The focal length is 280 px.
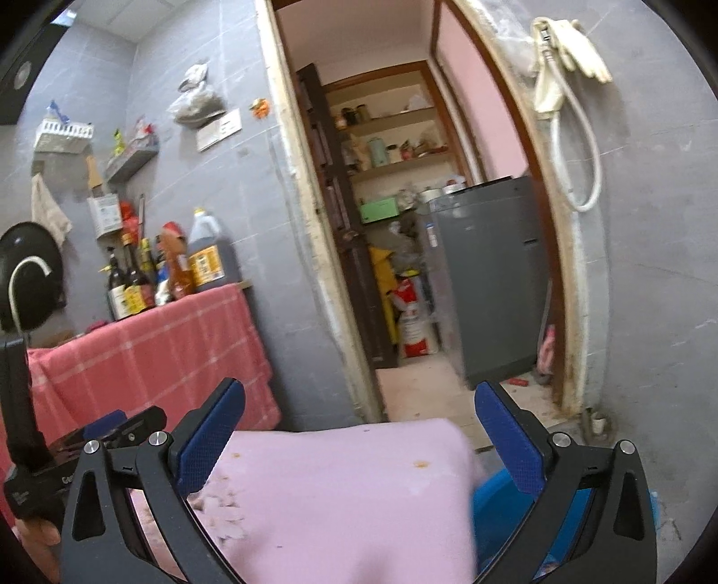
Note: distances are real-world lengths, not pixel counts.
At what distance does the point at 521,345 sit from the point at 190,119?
1531mm

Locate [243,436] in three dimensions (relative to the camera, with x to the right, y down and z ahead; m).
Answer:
(-0.185, 0.225, 0.386)

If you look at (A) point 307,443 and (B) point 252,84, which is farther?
(B) point 252,84

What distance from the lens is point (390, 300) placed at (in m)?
1.669

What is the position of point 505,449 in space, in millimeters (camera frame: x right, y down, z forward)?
(52, 52, 76)

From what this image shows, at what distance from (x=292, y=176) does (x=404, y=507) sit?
0.754 meters

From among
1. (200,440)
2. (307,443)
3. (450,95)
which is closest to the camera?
(200,440)

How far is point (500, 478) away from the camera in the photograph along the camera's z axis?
10.54 inches

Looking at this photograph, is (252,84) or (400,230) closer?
(252,84)

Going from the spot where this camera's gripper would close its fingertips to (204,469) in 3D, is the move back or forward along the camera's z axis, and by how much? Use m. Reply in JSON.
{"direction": "back", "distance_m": 0.061}

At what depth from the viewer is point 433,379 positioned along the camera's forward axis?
1355 mm

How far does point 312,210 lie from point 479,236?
0.657 metres

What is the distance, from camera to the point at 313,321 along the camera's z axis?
0.766 metres

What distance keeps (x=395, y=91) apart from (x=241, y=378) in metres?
2.227

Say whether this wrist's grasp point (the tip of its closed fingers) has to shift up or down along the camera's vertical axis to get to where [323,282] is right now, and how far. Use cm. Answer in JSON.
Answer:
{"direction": "up", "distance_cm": 8.4}

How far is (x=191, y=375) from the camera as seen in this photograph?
470 millimetres

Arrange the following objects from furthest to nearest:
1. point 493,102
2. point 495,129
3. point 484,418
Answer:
point 495,129
point 493,102
point 484,418

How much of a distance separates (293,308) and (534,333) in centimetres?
100.0

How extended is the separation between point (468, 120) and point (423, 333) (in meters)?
1.428

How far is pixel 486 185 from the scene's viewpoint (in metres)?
0.935

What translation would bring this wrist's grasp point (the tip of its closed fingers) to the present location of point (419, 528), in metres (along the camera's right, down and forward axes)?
(0.052, 0.157, 0.041)

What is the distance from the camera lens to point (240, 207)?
2.370 ft

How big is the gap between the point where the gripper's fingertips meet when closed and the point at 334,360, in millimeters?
672

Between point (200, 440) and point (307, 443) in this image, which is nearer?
point (200, 440)

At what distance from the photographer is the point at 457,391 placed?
1.177m

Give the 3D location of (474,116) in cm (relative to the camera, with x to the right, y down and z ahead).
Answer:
(72.1, -112.6, 130.6)

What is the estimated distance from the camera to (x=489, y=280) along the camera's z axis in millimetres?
1010
